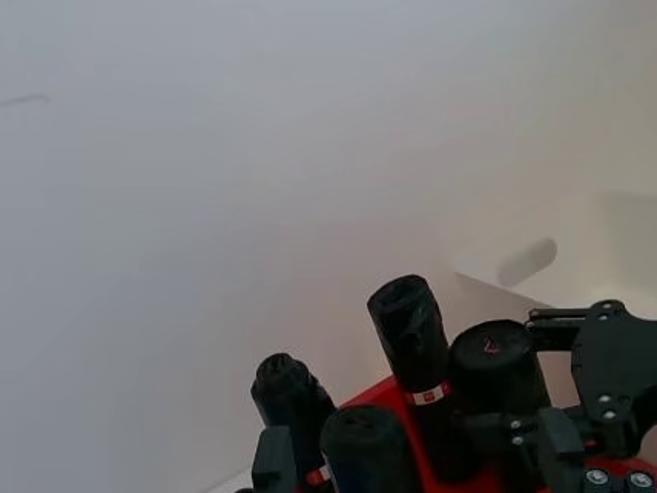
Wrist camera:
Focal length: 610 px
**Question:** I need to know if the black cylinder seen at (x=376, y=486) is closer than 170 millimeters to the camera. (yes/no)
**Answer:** No.

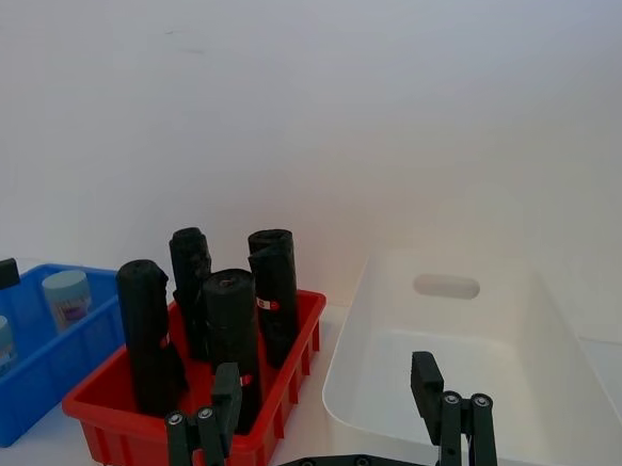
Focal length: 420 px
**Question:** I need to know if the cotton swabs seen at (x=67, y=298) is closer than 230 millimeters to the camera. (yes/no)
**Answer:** No.

